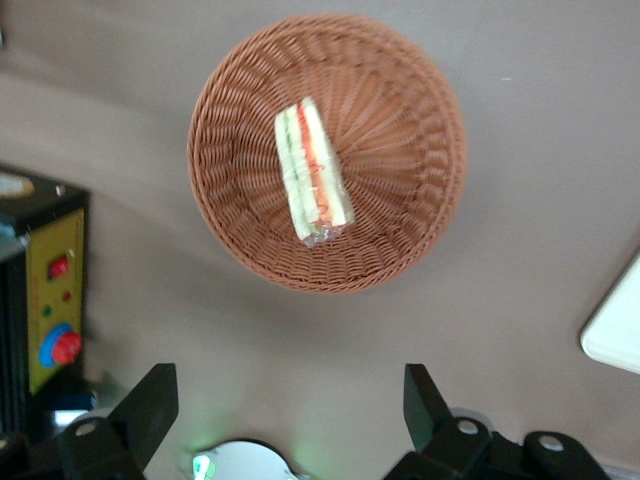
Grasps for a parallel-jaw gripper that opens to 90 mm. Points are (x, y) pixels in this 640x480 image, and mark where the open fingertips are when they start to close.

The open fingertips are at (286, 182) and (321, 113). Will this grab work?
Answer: No

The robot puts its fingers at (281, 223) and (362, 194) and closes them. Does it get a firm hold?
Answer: Yes

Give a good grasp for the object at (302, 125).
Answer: [[271, 183], [348, 158]]

